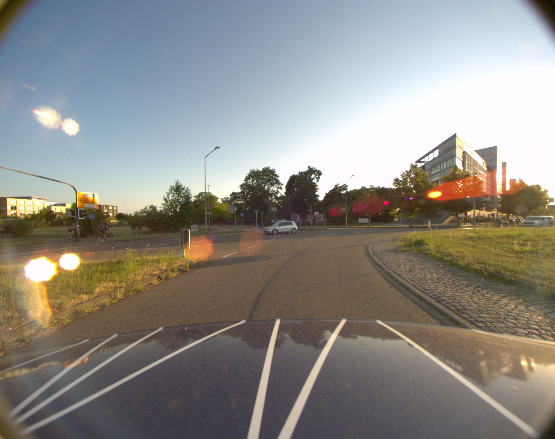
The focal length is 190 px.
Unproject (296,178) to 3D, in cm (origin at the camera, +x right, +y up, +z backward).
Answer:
(510, 1208, -5444)

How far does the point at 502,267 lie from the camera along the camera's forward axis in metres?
5.14

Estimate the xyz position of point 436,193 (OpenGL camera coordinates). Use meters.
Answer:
(29.60, 5.19, -36.62)

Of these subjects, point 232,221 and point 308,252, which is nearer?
point 308,252

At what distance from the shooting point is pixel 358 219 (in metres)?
76.6

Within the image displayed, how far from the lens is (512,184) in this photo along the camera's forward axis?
5201 cm

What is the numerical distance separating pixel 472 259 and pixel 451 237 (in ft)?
23.8

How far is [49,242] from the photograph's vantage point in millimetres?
19257

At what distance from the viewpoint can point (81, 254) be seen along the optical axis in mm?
11389

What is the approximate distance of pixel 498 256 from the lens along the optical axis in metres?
6.29

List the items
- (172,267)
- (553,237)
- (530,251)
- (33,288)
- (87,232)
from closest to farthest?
(33,288) < (172,267) < (530,251) < (553,237) < (87,232)

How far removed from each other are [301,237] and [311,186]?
33.5 m

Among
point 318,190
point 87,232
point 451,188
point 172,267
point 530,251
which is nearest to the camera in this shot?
point 172,267

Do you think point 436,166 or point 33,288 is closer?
point 33,288

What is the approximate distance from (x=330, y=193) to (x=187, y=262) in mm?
67788

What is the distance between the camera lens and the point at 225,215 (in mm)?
76697

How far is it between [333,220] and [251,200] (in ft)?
92.3

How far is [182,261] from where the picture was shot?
7285 millimetres

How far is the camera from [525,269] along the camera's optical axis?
4.91 m

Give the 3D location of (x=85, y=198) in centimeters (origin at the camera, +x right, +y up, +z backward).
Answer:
(-1822, 221, -1839)

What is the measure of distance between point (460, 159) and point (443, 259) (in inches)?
3378

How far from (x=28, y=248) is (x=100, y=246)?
18.5ft

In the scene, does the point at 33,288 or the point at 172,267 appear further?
the point at 172,267
